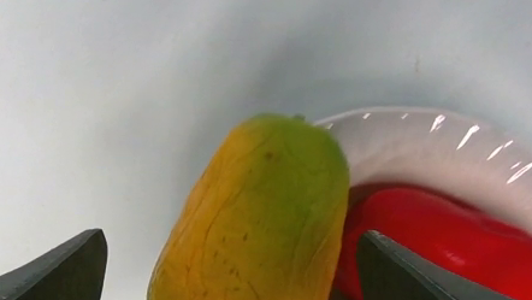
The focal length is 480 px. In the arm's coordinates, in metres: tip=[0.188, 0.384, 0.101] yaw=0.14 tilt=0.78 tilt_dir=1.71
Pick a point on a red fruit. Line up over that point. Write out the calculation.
Red fruit: pixel (467, 242)
Where the gripper would land: (225, 243)
Offset right in the image ~ 0.086 m
Offset up in the image ~ -0.005 m
Image right, in the arm's axes = (cos(yaw), sin(yaw)) = (cos(0.14), sin(0.14)) = (0.990, 0.140)
Image up, in the arm's axes = (-sin(yaw), cos(yaw)) = (-0.140, 0.990)
Move = offset right * image right + offset up * image up = 0.086 * (0.990, 0.140) + (-0.005) * (-0.140, 0.990) = (0.086, 0.007) m
Goal = tip + move = (0.188, 0.384) + (0.086, 0.007) = (0.274, 0.391) m
Distance to move = sqrt(0.086**2 + 0.007**2) = 0.086 m
Lined up before moving (within 0.02 m)? 0.086 >= 0.02, so no
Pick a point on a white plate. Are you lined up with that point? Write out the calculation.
White plate: pixel (447, 152)
Where the gripper would land: (225, 243)
Offset right in the image ~ 0.091 m
Offset up in the image ~ 0.025 m
Image right, in the arm's axes = (cos(yaw), sin(yaw)) = (cos(0.14), sin(0.14)) = (0.990, 0.140)
Image up, in the arm's axes = (-sin(yaw), cos(yaw)) = (-0.140, 0.990)
Move = offset right * image right + offset up * image up = 0.091 * (0.990, 0.140) + 0.025 * (-0.140, 0.990) = (0.087, 0.037) m
Goal = tip + move = (0.188, 0.384) + (0.087, 0.037) = (0.275, 0.421) m
Distance to move = sqrt(0.087**2 + 0.037**2) = 0.095 m
Lined up (within 0.02 m)? 0.095 >= 0.02, so no
